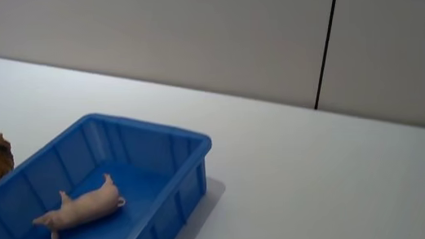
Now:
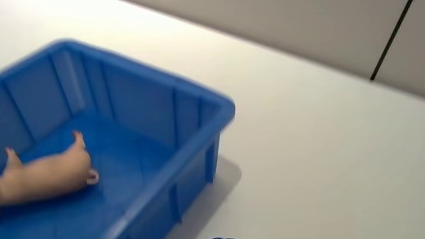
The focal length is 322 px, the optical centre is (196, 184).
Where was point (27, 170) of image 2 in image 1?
[76, 202]
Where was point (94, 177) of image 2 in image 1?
[122, 202]
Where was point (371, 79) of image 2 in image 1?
[315, 108]
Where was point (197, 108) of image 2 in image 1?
[187, 146]
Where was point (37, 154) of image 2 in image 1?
[77, 195]
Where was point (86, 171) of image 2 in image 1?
[116, 198]
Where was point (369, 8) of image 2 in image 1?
[300, 60]
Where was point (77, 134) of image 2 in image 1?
[105, 175]
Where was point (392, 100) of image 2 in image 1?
[331, 121]
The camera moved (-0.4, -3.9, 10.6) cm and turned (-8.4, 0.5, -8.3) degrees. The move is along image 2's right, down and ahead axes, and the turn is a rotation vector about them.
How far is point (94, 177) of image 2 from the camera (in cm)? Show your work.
Match in image 1: (122, 202)
Lens distortion: small
Corrected for the turn = (122, 202) rotated by (8.4, -0.5, 8.3) degrees = (120, 144)
Parallax in y = 144 − 177 = -33 px
Pixels from centre = 144 − 184 = -40 px
Depth = (focal length × move down − pixels from centre × move ahead) ÷ parallax = (322 × (-3.9) − (-40) × 10.6) ÷ (-33) = (-1255.8 − (-424)) ÷ (-33) = -831.8 ÷ (-33) = 25.2 cm
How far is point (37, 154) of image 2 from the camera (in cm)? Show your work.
Match in image 1: (77, 195)
Lens distortion: small
Corrected for the turn = (77, 195) rotated by (8.4, -0.5, 8.3) degrees = (76, 130)
Parallax in x = 76 − 37 = 39 px
Pixels from centre = 76 − 196 = -120 px
Depth = (focal length × move right − pixels from centre × move ahead) ÷ parallax = (322 × (-0.4) − (-120) × 10.6) ÷ 39 = (-128.8 − (-1272)) ÷ 39 = 1143.2 ÷ 39 = 29.3 cm
